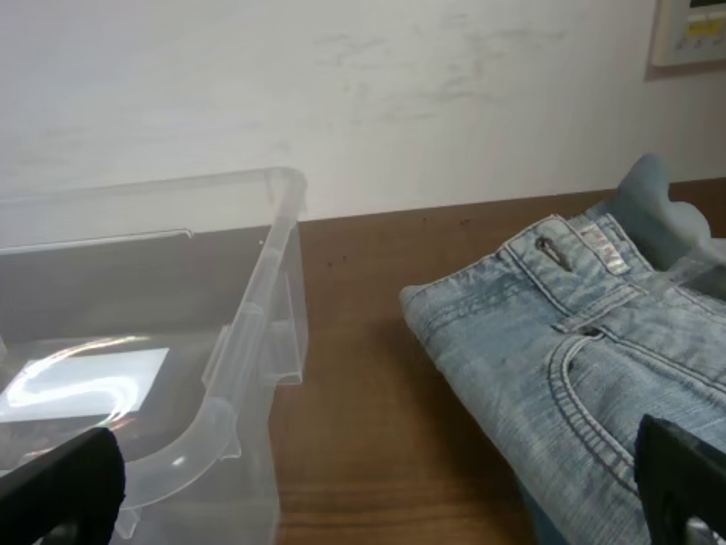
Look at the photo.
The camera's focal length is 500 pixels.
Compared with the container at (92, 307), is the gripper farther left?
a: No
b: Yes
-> a
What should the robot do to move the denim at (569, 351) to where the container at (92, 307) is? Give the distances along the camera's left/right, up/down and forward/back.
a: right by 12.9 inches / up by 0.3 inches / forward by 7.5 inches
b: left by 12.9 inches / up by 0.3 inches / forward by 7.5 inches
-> b
